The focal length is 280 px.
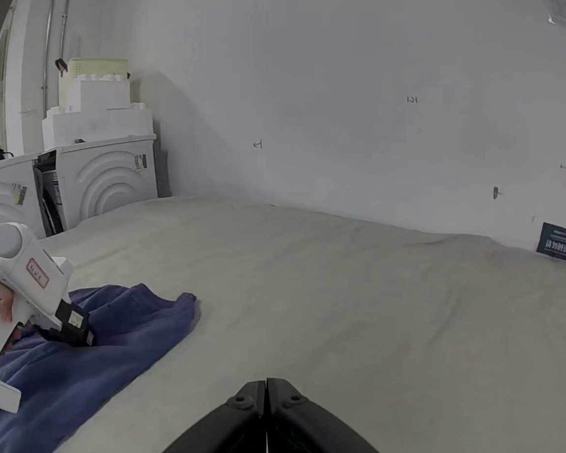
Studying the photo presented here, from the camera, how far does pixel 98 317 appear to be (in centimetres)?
35.9

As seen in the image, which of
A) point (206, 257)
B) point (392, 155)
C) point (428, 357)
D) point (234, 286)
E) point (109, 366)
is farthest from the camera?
point (392, 155)

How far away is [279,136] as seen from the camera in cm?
116.7

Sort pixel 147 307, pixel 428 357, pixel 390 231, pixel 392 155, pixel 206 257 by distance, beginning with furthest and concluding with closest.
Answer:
1. pixel 392 155
2. pixel 390 231
3. pixel 206 257
4. pixel 147 307
5. pixel 428 357

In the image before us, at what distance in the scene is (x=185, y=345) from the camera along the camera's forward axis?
34.8 cm

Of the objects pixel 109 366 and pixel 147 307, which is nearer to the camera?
pixel 109 366

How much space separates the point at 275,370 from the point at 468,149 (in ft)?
3.138

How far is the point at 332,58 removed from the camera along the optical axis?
3.181 feet

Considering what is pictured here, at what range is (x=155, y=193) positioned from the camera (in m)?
1.441

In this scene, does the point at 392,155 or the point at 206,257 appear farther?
the point at 392,155

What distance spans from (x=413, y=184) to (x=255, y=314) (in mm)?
809

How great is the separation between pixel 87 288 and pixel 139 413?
363 millimetres

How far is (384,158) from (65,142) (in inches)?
52.42

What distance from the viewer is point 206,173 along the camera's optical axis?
1.414 m

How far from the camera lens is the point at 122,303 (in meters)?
0.396

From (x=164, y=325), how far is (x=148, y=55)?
173.6 cm

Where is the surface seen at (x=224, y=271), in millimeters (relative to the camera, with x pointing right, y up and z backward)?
(-122, -93, -563)

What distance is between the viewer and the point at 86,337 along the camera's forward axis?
290 mm

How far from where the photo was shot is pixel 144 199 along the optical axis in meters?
1.372

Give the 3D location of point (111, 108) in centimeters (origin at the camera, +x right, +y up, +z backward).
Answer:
(-83.5, 61.3, -114.4)

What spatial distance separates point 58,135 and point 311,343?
1.287 meters

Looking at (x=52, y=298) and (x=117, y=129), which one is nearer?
(x=52, y=298)

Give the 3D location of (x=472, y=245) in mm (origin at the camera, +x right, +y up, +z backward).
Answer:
(608, -42, -762)
